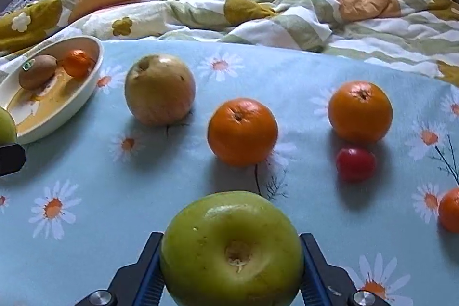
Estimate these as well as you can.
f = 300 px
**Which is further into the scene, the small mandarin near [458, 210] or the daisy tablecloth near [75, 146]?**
the daisy tablecloth

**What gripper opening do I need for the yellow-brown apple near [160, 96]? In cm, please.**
6.7 cm

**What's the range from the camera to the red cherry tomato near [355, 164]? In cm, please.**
21.8 cm

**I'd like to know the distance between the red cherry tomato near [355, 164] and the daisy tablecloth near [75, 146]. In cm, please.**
27.6 cm

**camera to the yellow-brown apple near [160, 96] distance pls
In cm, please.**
25.3 cm

